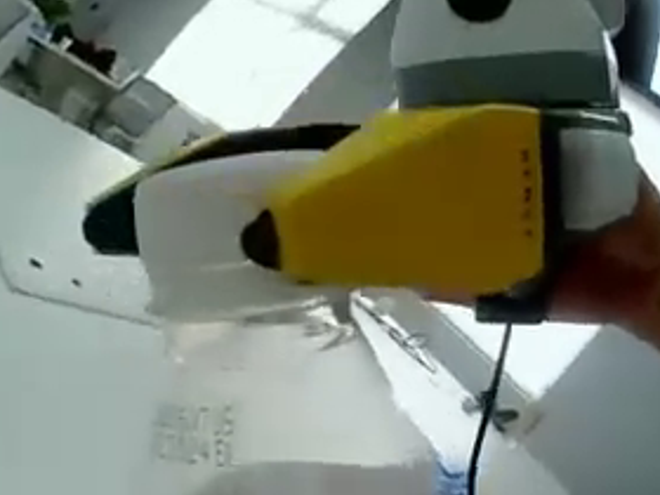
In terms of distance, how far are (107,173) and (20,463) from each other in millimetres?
598

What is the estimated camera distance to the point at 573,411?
2.08m

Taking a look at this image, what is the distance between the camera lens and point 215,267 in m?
0.07

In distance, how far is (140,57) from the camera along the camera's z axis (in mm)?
4276

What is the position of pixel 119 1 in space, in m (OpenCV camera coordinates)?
(-2.282, -2.932, 4.813)

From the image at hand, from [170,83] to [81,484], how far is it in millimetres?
4344

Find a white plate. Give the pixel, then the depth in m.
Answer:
(38,279), 0.279 m

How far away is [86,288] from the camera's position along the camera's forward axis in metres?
0.32

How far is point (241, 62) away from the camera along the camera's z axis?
376.2 cm

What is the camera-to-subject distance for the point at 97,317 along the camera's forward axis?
0.30 metres

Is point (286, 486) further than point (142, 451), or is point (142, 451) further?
point (142, 451)

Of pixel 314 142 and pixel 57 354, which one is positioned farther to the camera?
pixel 57 354

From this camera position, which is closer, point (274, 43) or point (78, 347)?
point (78, 347)

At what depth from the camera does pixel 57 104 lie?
9.168 feet

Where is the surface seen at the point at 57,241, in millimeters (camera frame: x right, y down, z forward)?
(-210, -13, 347)

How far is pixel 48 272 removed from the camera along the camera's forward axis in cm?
29.4

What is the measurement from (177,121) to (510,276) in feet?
11.80

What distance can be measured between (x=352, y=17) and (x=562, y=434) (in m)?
3.10
